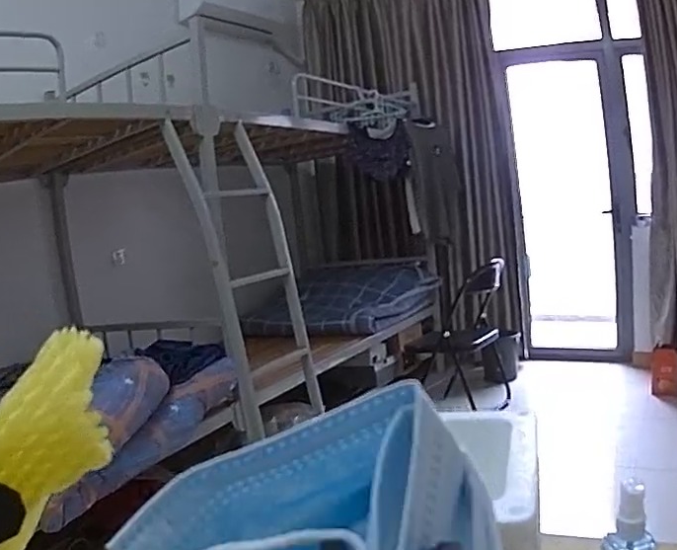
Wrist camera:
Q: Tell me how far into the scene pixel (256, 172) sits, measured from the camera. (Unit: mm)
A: Roughly 2191 mm from the viewpoint.
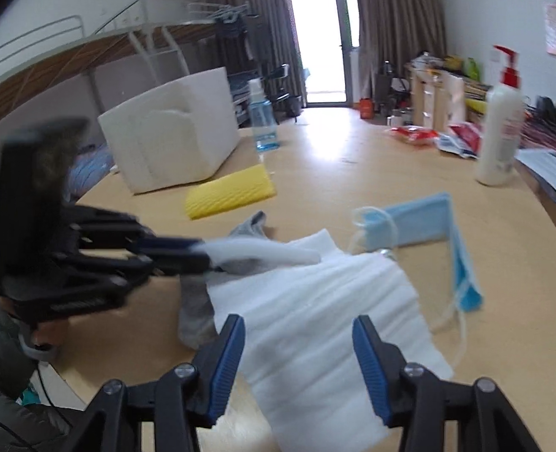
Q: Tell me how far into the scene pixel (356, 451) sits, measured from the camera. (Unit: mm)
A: Roughly 96 mm from the viewpoint.
